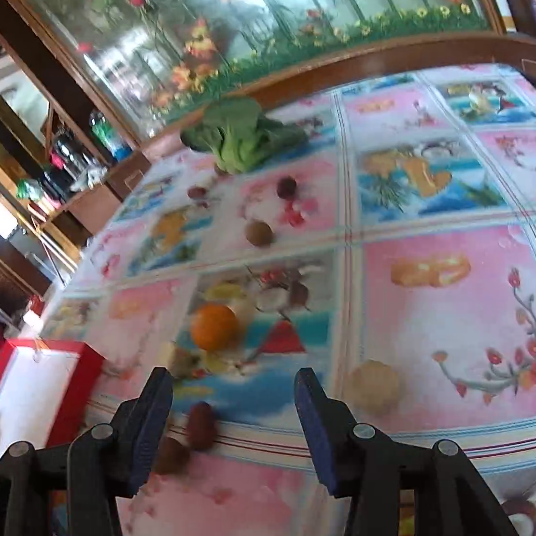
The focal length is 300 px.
If I'm looking through this camera, how far away is the patterned tablecloth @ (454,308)? Answer: 129 mm
Planning a pinch grasp: is the loose orange narrower than the 50 mm finger gap? Answer: yes
Please report the distance between the lens and the pale round fruit. Answer: 122 mm
